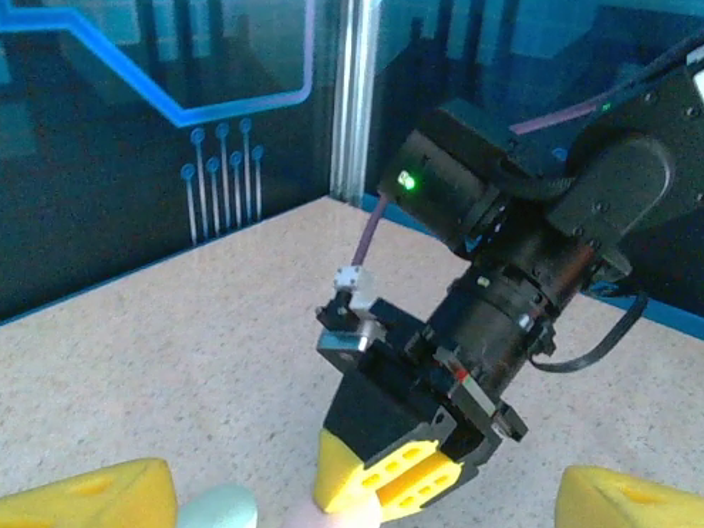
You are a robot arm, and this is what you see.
> Given 790 mm, is the surface at (x=195, y=520) nearer the camera than that?
Yep
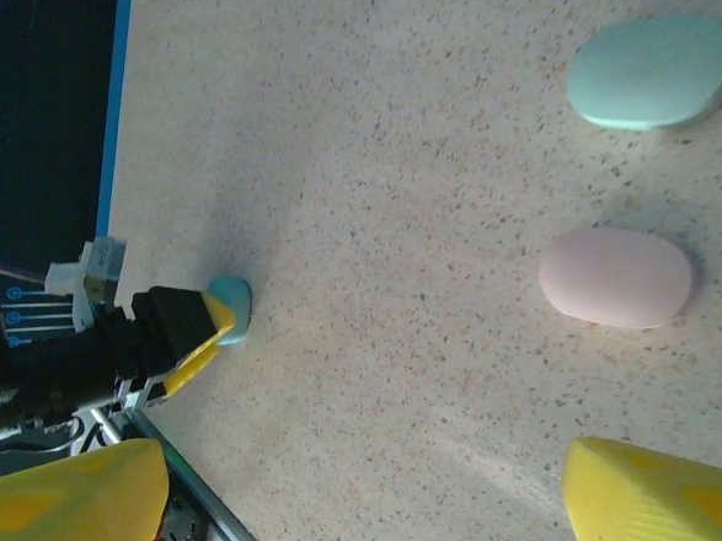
> Given 320 mm, is the surface at (x=576, y=326) nearer the camera than that?
Yep
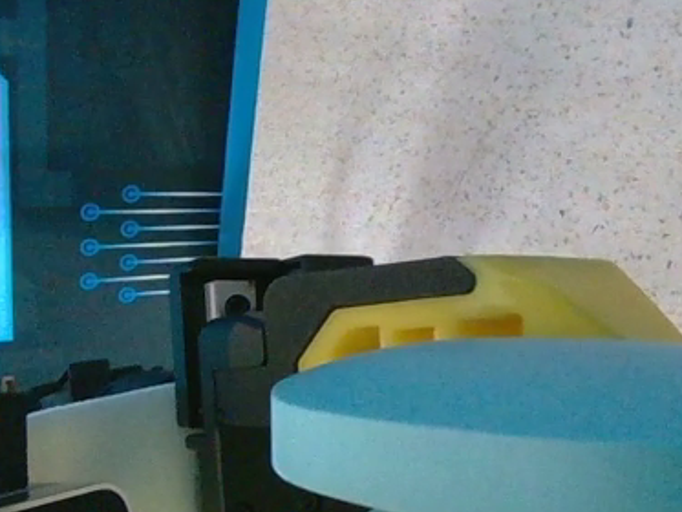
> Given 75 mm, is the surface at (x=28, y=470) nearer the camera than that?
Nope
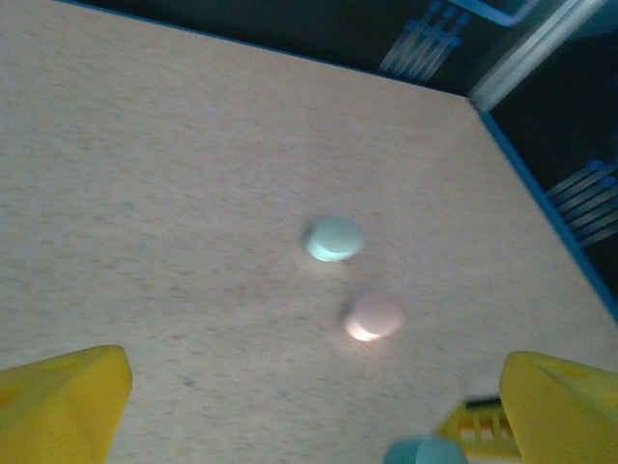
> Given 300 mm, is the surface at (x=431, y=56) nearer the camera than that?
Nope
